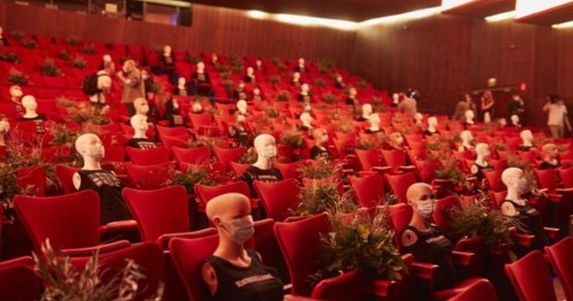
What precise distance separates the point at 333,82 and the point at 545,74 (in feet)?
15.6

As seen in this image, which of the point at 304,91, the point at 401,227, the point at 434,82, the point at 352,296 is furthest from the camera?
the point at 434,82

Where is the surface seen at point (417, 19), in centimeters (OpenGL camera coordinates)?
(341, 342, -1623)

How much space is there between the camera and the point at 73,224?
2895 millimetres

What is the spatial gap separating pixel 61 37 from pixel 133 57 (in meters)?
2.23

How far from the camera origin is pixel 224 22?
16293mm

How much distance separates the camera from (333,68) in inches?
662

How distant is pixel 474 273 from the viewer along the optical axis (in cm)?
366

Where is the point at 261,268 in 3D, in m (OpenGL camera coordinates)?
(-0.10, -0.46, -2.45)

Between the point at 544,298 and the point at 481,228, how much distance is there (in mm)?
1429

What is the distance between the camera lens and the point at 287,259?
2.81m

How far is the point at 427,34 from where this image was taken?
15.9m

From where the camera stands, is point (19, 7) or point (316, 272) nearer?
point (316, 272)

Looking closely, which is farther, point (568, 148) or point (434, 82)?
point (434, 82)

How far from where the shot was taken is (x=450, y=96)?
1519cm

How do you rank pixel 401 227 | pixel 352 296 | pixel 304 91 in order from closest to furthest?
pixel 352 296 → pixel 401 227 → pixel 304 91

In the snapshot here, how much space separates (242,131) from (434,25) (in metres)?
9.53

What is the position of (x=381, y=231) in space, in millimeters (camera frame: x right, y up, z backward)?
(449, -382, -2960)

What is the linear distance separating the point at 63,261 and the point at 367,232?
1.62m

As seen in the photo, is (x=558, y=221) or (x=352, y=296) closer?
(x=352, y=296)

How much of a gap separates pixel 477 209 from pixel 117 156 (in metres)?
2.83

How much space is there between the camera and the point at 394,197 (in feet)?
14.4

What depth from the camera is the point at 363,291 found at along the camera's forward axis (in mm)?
2883
